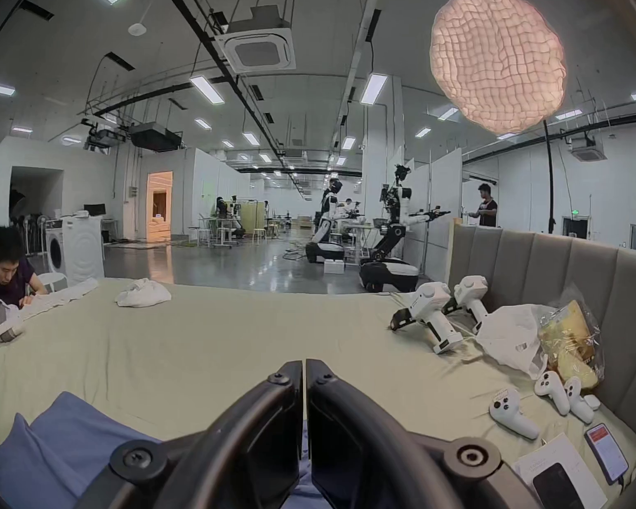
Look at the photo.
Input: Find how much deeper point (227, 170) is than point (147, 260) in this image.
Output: Approximately 3.28 m
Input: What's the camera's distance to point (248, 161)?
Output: Approximately 7.37 m
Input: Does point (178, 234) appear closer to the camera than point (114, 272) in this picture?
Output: No
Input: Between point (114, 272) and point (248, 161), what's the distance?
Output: Approximately 5.74 m
